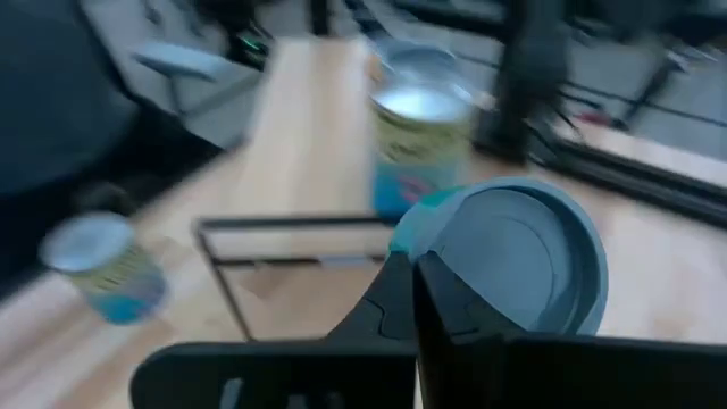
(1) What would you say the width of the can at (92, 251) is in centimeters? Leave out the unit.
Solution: 6.8
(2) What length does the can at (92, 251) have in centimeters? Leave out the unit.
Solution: 11.9
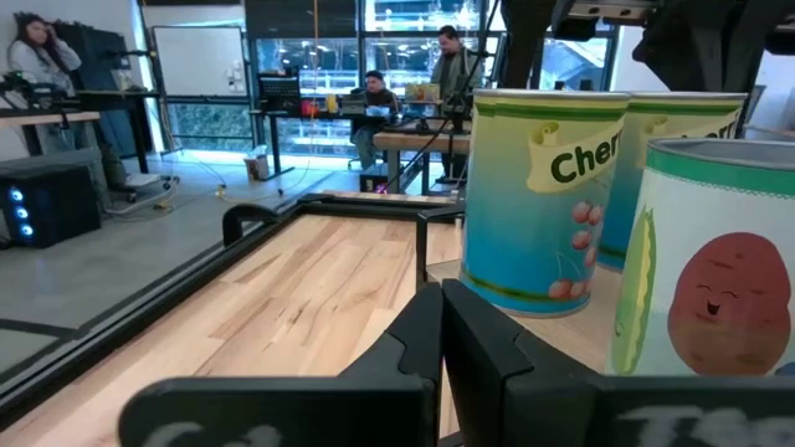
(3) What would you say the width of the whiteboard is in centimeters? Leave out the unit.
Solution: 105.7
